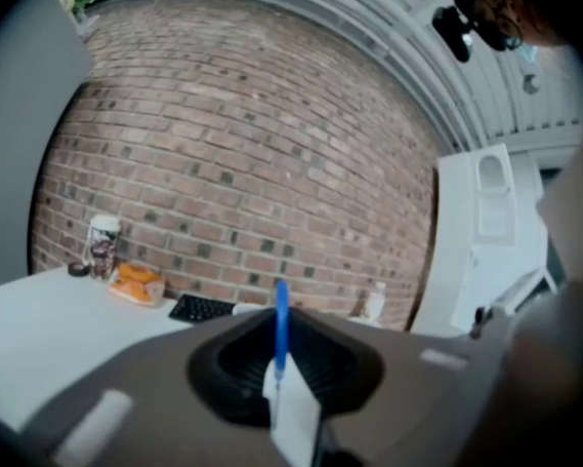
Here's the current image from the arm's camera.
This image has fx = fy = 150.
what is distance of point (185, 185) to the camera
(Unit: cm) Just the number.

38.5

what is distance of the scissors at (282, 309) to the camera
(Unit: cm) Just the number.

10.3

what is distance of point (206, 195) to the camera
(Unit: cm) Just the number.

41.1

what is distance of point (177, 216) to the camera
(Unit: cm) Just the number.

38.1

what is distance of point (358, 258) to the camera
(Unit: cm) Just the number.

64.4

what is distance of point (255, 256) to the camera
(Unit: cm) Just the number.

47.7

